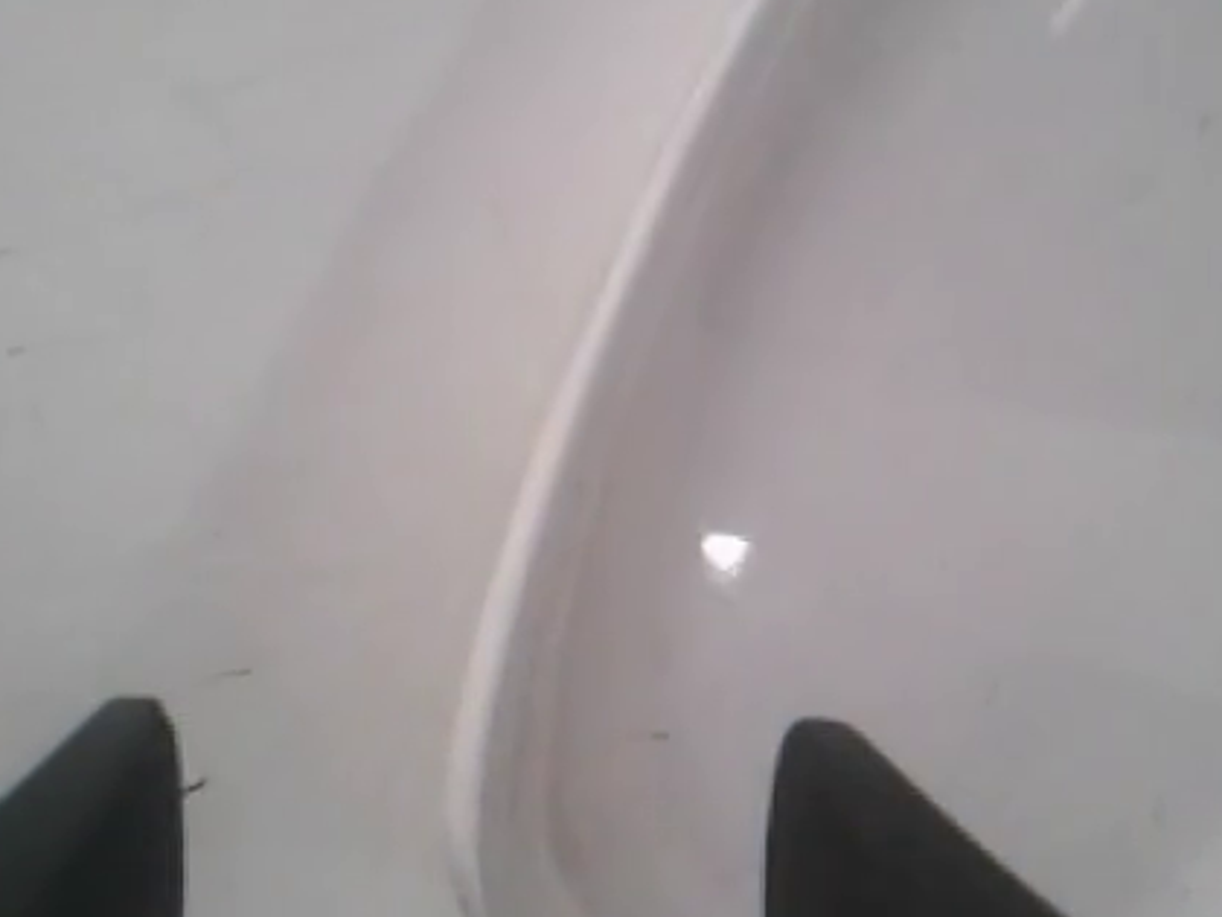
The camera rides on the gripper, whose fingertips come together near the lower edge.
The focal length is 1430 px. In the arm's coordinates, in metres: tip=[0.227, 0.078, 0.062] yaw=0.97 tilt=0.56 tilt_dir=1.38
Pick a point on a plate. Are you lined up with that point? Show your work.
Plate: at (981, 455)
Where the gripper would land: (226, 689)
Error right in the picture ≈ 0.135 m
Error up in the picture ≈ 0.024 m
Picture right, in the arm's axes = (cos(yaw), sin(yaw)) = (cos(0.97), sin(0.97)) = (0.565, 0.825)
Picture up, in the arm's axes = (-sin(yaw), cos(yaw)) = (-0.825, 0.565)
Move = error right × picture right + error up × picture up = 0.135 × (0.565, 0.825) + 0.024 × (-0.825, 0.565) = (0.056, 0.125) m
New position = tip + move = (0.227, 0.078) + (0.056, 0.125) = (0.283, 0.203) m
Distance to move = √(0.056² + 0.125²) = 0.137 m
Lined up (within 0.02 m)? 0.137 ≥ 0.02, so no
